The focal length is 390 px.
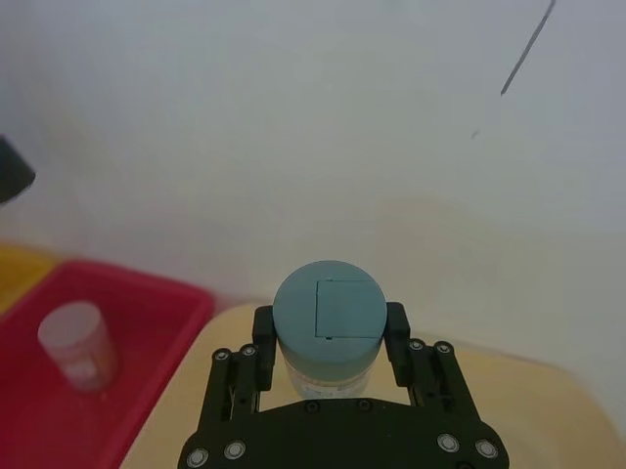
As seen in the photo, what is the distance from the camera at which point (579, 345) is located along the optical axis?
32.0cm

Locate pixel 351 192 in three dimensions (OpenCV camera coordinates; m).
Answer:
(0.029, -0.033, 0.301)

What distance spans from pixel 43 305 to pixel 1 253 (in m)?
0.095

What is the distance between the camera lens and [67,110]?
33.0 centimetres

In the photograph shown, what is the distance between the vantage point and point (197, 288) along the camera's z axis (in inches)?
15.89

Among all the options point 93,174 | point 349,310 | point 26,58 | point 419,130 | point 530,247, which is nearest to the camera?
point 349,310

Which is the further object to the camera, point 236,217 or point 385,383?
point 385,383

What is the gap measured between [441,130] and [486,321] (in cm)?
18.5

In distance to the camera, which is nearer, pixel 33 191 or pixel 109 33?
pixel 109 33

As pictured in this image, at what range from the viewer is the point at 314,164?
296 millimetres

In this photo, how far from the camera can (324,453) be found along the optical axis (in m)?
0.095

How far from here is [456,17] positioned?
0.208 meters

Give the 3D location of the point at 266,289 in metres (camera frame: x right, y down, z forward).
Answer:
(-0.050, 0.057, 0.399)

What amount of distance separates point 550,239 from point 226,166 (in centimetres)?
25.3

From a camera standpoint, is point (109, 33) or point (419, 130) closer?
point (419, 130)

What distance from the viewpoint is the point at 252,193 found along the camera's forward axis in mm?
331

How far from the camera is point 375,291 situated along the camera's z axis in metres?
0.161

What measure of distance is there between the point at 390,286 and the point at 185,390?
0.201 m

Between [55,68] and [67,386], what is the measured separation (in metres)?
0.296

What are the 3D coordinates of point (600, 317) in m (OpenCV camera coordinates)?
(0.223, 0.065, 0.297)

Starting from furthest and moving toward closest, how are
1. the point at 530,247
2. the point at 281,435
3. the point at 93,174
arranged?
1. the point at 93,174
2. the point at 530,247
3. the point at 281,435

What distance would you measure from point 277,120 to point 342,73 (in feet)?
0.200

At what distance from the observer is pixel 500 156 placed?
0.805ft
